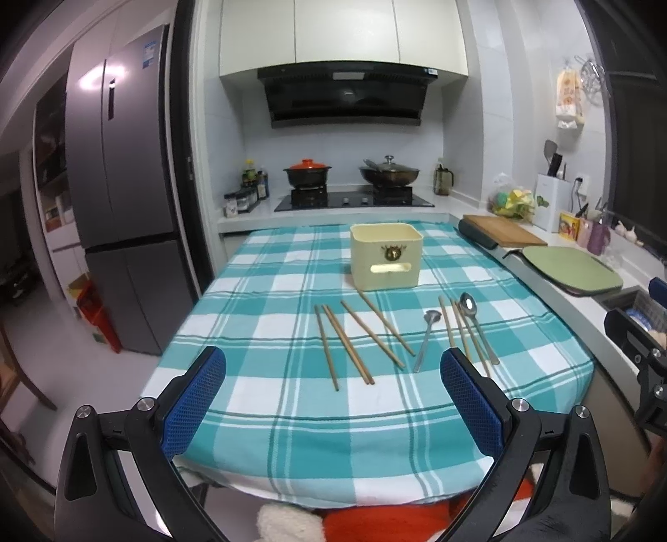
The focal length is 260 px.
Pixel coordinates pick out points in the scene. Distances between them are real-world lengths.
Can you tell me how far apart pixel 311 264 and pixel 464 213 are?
0.756m

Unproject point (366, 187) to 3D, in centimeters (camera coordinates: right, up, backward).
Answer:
(21.8, 54.8, -151.6)

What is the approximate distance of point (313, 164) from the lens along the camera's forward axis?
1209 millimetres

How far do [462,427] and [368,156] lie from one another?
1511 millimetres

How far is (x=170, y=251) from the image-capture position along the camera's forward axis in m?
1.027

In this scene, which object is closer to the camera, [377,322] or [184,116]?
[377,322]

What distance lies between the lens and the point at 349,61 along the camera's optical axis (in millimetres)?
896

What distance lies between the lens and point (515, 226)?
0.797 meters

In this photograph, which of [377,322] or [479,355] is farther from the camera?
[377,322]

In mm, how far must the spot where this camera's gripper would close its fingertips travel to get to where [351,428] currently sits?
228

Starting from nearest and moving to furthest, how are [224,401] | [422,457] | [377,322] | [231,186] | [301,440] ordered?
[422,457]
[301,440]
[224,401]
[377,322]
[231,186]

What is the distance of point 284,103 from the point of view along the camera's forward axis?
115.1 centimetres

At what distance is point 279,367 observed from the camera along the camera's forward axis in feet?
1.300

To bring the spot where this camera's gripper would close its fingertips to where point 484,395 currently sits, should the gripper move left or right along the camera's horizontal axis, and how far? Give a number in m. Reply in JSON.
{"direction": "right", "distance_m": 0.054}

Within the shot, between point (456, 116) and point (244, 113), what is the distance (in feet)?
4.168

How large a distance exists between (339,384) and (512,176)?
1.301 meters

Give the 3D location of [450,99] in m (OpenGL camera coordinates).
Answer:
(0.714, 1.054, -1.150)

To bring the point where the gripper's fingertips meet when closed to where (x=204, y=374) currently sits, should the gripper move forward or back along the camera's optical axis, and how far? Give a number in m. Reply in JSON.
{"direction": "back", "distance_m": 0.044}

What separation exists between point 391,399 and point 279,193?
1.458m

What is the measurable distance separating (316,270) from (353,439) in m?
0.490

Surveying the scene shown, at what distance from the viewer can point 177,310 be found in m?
1.177

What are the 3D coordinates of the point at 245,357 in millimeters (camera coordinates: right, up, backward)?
(-150, -142, -418)

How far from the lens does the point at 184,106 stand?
726mm

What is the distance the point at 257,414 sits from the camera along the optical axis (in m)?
0.311

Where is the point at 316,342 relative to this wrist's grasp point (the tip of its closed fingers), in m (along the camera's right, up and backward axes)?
(-0.027, -0.084, -0.319)

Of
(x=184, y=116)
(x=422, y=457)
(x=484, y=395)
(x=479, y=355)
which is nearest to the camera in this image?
(x=484, y=395)

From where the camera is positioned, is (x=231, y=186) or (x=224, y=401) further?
(x=231, y=186)
